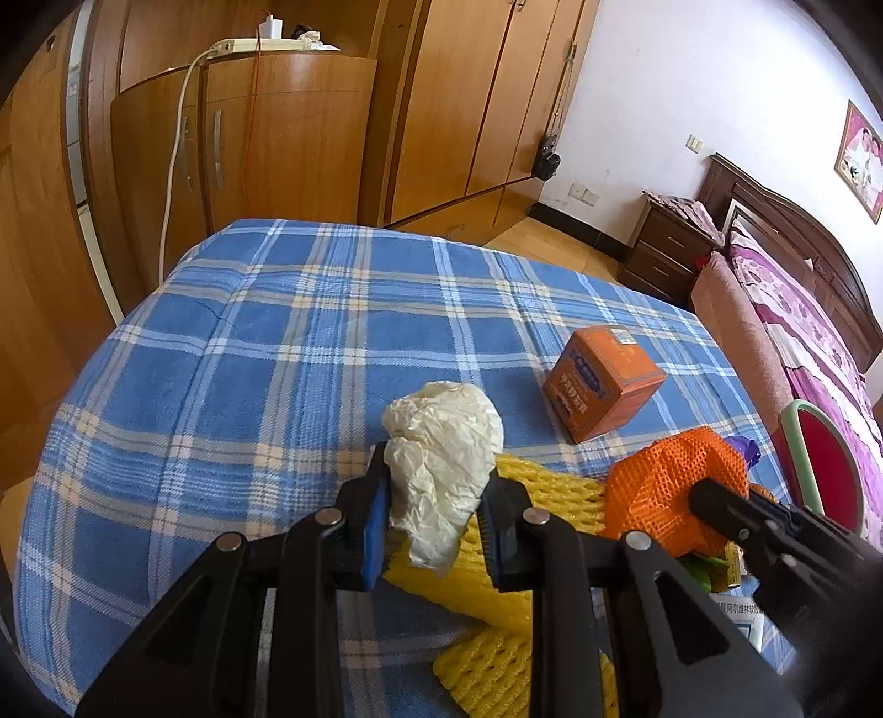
A grasp on the crumpled white paper wad requires a jaw opening of about 2.9 centimeters.
Judging by eye, the crumpled white paper wad is 9.4 centimeters from the camera.
The blue plaid tablecloth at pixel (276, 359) appears at a camera distance of 17.3 centimeters.
